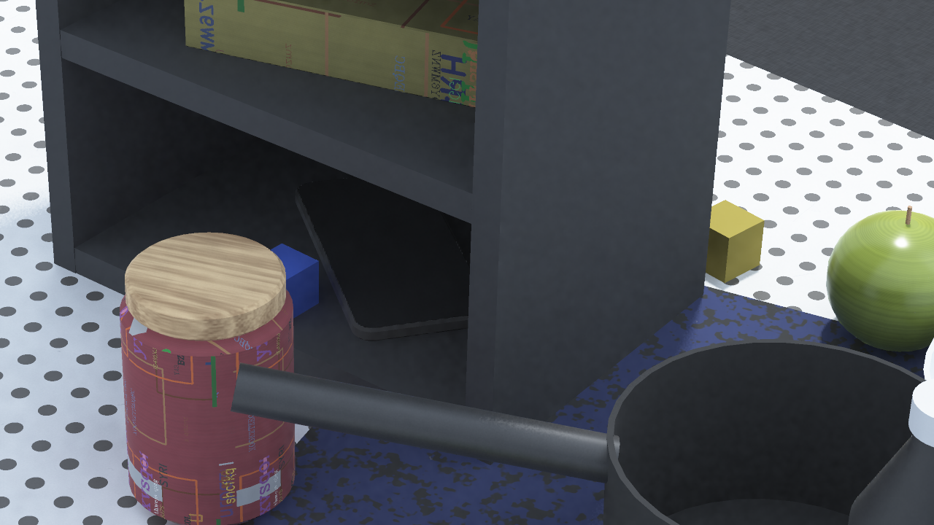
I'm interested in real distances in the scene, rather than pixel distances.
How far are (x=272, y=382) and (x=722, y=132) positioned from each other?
1.752 feet

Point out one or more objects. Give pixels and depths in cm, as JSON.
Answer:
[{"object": "jar", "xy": [192, 375], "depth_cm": 113.6}]

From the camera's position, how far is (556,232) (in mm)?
1213

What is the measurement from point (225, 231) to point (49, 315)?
0.367ft

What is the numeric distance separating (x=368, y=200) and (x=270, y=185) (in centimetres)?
6.5

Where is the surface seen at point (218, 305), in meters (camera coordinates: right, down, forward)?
(-0.114, 0.020, 1.130)

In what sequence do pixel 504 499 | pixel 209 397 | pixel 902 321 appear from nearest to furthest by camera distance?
1. pixel 209 397
2. pixel 504 499
3. pixel 902 321

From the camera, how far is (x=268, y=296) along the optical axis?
1.139 meters

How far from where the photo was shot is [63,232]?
1.371m

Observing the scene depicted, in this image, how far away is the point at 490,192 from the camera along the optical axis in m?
1.159

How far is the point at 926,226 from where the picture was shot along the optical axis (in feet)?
4.300

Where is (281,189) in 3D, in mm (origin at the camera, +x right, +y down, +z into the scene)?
(-108, -42, 1431)

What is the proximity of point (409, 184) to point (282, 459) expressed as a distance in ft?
0.477

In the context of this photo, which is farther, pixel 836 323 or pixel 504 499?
pixel 836 323

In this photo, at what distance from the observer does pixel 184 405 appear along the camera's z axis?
3.757ft

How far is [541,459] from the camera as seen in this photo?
109.5 centimetres

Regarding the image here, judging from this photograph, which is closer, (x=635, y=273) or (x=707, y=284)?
(x=635, y=273)

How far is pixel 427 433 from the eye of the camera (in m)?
1.089
